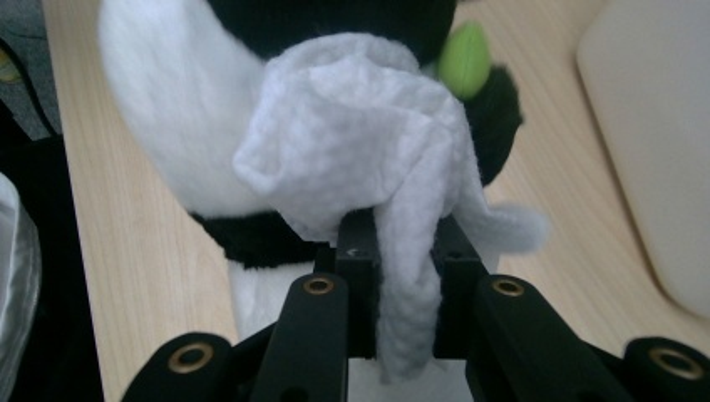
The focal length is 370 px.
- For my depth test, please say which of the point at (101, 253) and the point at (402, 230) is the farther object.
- the point at (101, 253)
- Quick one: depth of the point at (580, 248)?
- 10.1 inches
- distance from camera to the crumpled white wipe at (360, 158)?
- 3.4 inches
